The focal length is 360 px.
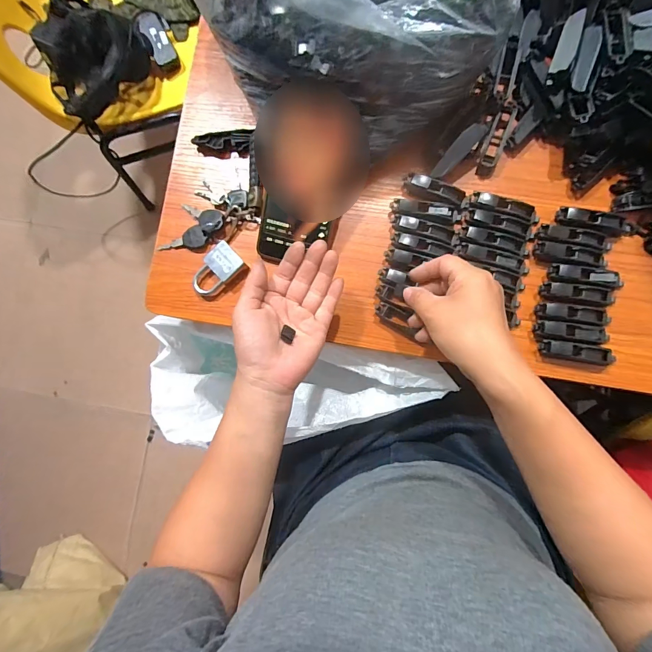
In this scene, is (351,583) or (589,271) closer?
(351,583)

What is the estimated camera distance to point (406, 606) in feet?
0.644

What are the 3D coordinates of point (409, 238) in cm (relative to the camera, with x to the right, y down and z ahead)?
(9.4, -9.8, 40.5)

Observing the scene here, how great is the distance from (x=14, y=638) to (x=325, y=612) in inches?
38.66

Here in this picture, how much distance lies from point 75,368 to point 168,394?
80.9 centimetres

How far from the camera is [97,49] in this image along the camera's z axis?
0.740 m

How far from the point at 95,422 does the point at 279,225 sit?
107.7cm

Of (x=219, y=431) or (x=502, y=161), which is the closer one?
(x=219, y=431)

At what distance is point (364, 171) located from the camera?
0.355 m

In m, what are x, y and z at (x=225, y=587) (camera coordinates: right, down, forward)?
(-0.085, 0.222, 0.306)

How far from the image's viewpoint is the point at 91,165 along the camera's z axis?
1.107 meters

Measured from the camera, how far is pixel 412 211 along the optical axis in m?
0.387

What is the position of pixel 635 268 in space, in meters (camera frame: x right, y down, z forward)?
(0.321, -0.060, 0.374)

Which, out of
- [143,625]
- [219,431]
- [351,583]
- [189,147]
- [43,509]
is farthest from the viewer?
[43,509]

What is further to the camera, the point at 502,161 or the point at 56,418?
the point at 56,418

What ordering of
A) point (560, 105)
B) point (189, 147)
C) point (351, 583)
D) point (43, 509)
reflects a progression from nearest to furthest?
point (351, 583) → point (560, 105) → point (189, 147) → point (43, 509)

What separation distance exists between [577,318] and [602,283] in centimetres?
4.1

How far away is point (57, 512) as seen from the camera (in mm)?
1090

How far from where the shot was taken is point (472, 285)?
278mm

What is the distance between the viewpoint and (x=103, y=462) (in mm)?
1145

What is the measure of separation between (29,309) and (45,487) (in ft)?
1.770

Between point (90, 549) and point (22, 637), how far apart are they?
0.979 ft

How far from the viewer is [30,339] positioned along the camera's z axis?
1.074 metres
